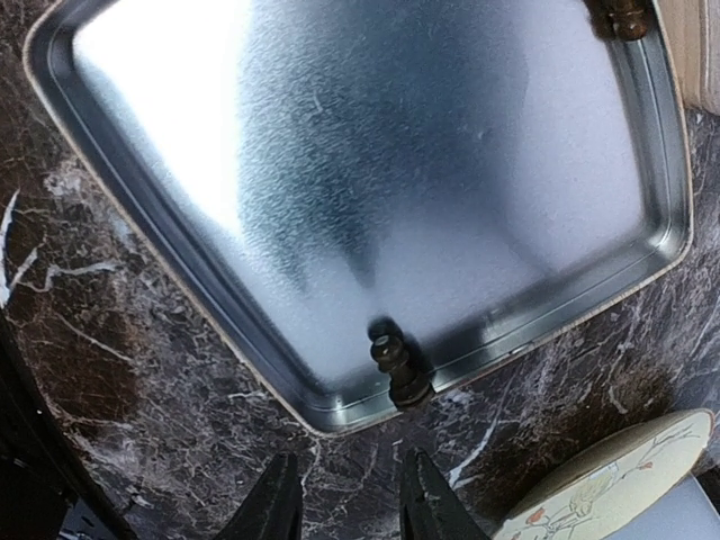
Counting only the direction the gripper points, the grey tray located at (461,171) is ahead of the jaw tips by 48 mm.
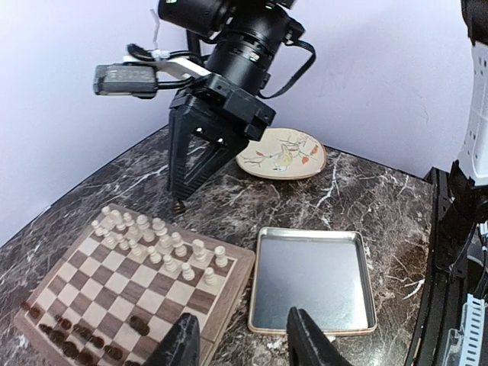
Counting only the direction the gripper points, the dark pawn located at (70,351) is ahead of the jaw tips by 69 mm.
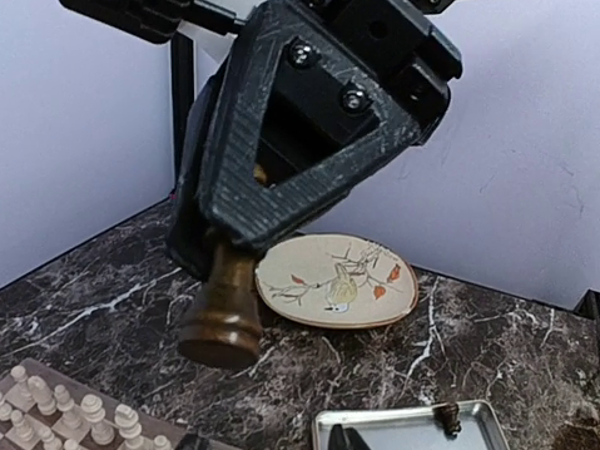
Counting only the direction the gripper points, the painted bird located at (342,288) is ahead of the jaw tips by 369 mm.
